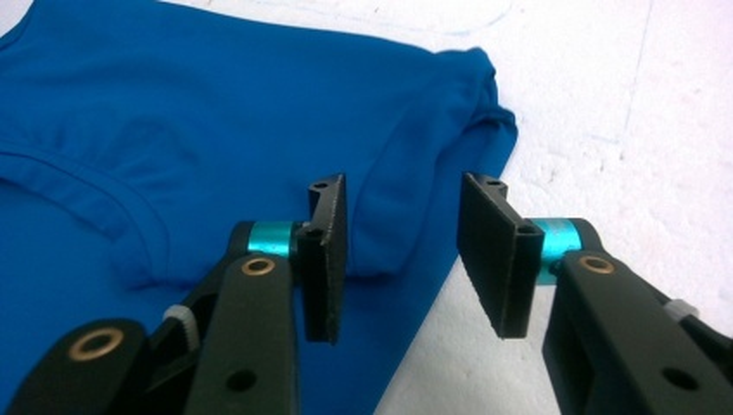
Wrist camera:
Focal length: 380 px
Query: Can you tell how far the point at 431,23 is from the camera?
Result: 0.221 m
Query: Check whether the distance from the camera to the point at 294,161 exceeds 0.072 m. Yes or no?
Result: yes
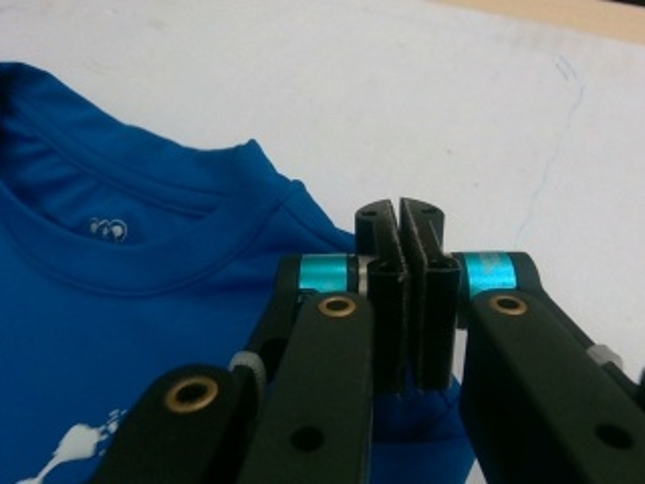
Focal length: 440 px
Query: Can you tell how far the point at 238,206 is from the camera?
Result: 0.165 m
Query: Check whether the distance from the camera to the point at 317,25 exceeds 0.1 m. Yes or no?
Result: yes
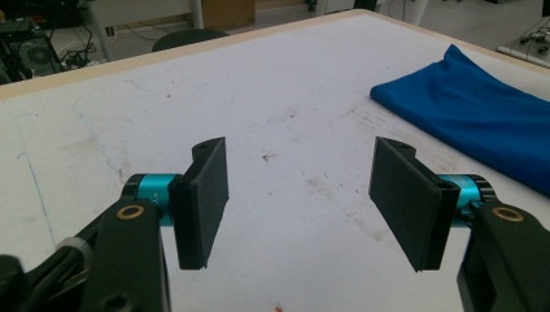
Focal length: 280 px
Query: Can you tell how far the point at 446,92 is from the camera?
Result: 0.369 m
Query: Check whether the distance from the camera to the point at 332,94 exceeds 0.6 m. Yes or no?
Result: no
